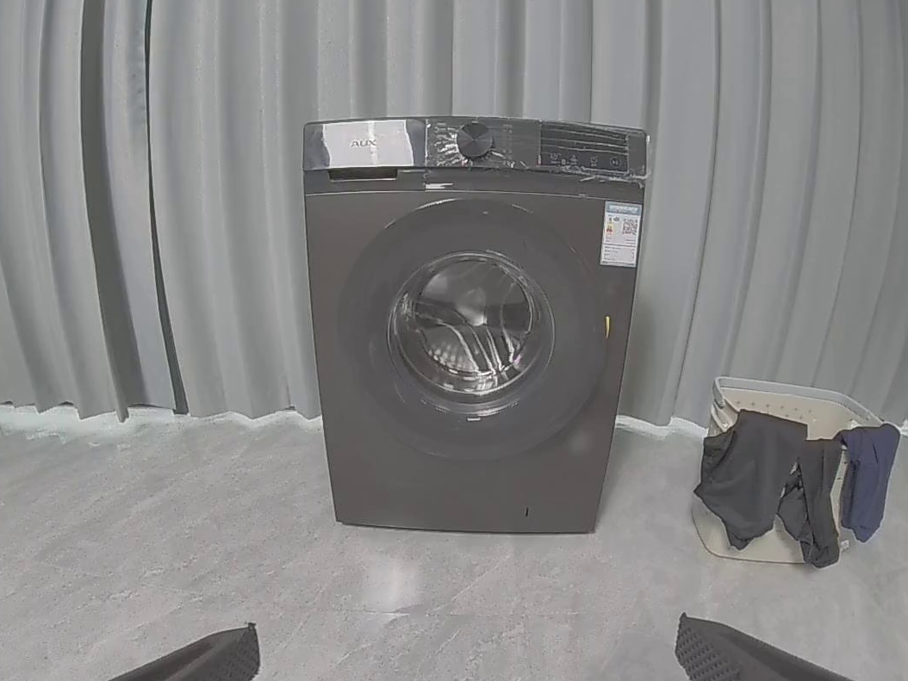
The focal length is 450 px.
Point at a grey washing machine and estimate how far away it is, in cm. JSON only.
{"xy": [472, 250], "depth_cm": 74.6}
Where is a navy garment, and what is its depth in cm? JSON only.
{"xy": [868, 447], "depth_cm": 67.8}
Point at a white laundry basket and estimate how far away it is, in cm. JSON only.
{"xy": [823, 410], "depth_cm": 93.1}
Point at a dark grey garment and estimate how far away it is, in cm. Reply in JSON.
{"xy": [748, 465], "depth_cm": 77.6}
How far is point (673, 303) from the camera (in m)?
1.322
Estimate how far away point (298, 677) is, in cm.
64.5
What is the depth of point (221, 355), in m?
1.406
